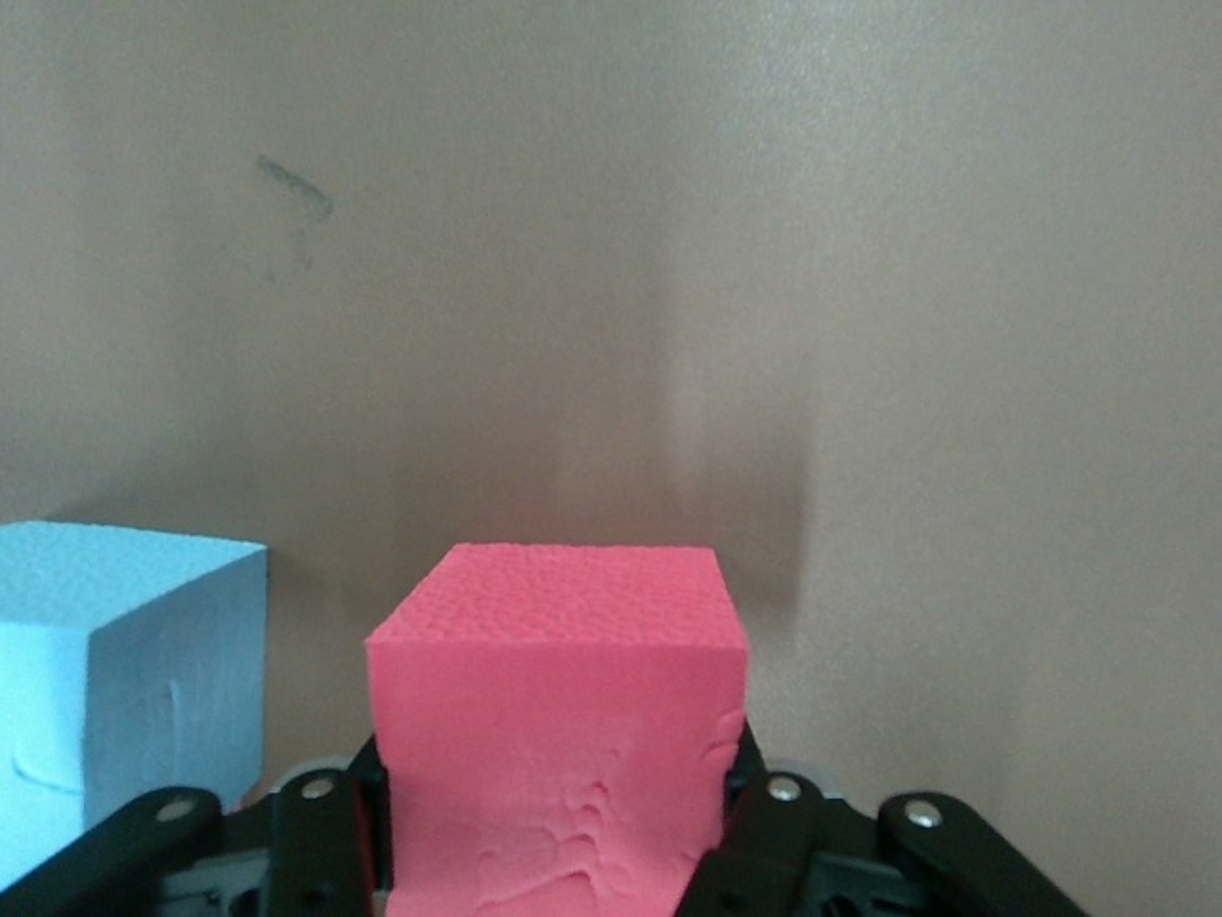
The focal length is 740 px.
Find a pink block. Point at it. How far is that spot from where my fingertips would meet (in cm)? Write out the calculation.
Where the fingertips would meet: pixel (570, 746), depth ≈ 16.4 cm
Pink block: pixel (558, 688), depth ≈ 11.4 cm
Forward = object depth - fingertip depth = 11.4 - 16.4 = -5.0 cm
Right of the fingertips ≈ 0.1 cm
Down from the fingertips ≈ -2.8 cm
Distance = sqrt(forward^2 + right^2 + down^2) = sqrt((-5.0)^2 + 0.1^2 + (-2.8)^2) = 5.7 cm
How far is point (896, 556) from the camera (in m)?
0.169
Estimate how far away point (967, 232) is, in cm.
16.0
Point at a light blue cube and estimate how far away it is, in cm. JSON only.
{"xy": [134, 631], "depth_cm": 13.0}
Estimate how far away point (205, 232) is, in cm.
16.8
